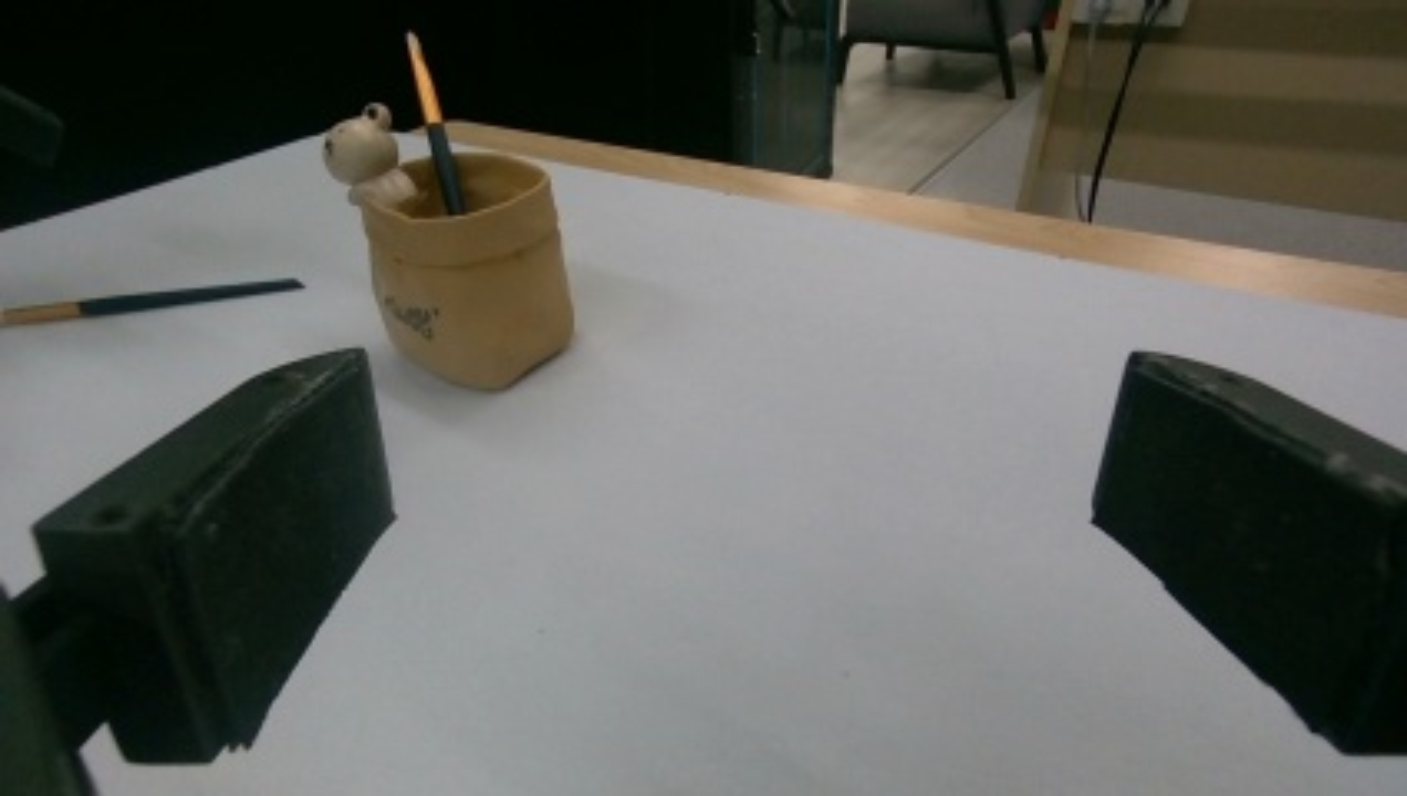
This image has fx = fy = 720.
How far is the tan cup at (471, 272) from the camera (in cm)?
28.8
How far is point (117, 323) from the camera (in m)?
0.364
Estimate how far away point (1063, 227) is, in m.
0.446
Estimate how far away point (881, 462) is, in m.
0.252
